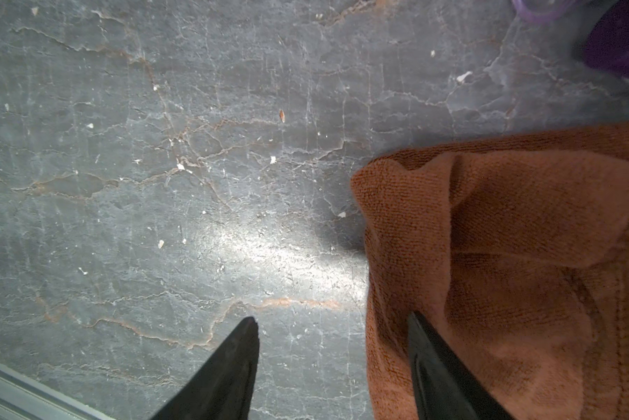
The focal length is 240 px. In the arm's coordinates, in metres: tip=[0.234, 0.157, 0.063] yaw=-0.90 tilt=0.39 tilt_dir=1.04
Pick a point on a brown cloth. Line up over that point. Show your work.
Brown cloth: pixel (518, 231)
Spot straight below the gripper: (344, 281)
Error right in the picture: about 0.073 m
Error up in the picture: about 0.042 m
Picture right, in the arm's axes = (cos(yaw), sin(yaw)) = (cos(-0.90), sin(-0.90)) = (0.622, -0.783)
Picture up, in the arm's axes = (-sin(yaw), cos(yaw)) = (0.783, 0.622)
Move = error right * picture right + error up * picture up = 0.073 * (0.622, -0.783) + 0.042 * (0.783, 0.622) = (0.078, -0.031) m
Goal = tip + move = (0.234, 0.157) + (0.078, -0.031) = (0.312, 0.126) m
Distance to move = sqrt(0.078^2 + (-0.031)^2) = 0.084 m
Lined up to begin with (within 0.02 m)? 0.084 >= 0.02, so no
